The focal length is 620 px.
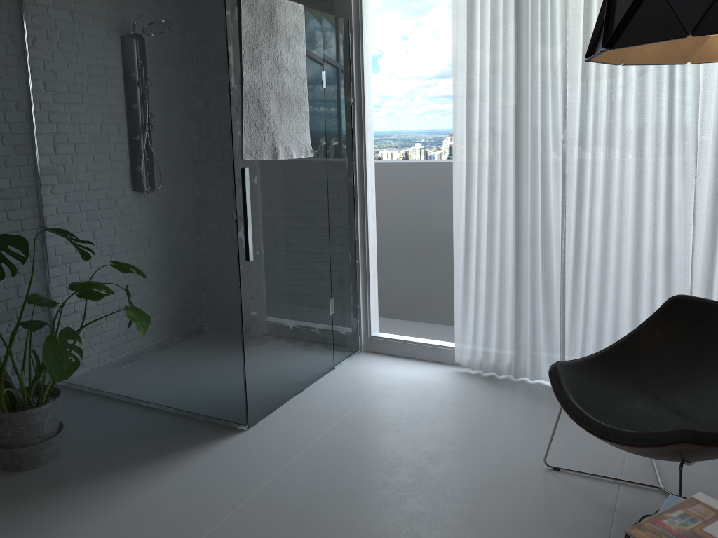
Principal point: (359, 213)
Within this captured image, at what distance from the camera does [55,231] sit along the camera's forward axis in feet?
8.87

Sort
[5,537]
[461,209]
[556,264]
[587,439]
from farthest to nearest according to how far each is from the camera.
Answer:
[461,209] → [556,264] → [587,439] → [5,537]

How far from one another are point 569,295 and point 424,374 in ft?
3.11

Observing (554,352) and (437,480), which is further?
(554,352)

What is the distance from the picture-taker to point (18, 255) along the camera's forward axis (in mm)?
2901

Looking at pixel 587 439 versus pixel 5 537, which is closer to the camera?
pixel 5 537

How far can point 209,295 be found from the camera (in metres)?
3.01

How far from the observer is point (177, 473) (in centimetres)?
264

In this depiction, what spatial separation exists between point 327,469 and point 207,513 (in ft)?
1.72

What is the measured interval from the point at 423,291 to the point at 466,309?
363 mm

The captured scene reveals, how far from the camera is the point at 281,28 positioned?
3121mm

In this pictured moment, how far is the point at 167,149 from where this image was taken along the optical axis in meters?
3.02

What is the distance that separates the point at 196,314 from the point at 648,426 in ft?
6.75

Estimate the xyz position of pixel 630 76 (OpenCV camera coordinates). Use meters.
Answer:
(1.35, -0.68, 3.08)

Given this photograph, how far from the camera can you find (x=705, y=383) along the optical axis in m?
2.46

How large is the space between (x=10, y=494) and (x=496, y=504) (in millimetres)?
1946

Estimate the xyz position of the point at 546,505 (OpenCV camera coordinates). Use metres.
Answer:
(0.71, 1.10, 2.34)

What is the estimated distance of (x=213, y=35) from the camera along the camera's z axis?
2.80 meters

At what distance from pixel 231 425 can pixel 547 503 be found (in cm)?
152

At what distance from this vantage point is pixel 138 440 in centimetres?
294

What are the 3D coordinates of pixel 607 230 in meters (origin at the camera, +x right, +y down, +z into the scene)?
(1.27, 0.08, 3.17)

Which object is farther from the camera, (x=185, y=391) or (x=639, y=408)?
(x=185, y=391)

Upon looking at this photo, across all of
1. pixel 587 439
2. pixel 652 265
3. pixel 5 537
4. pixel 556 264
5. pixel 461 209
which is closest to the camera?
pixel 5 537
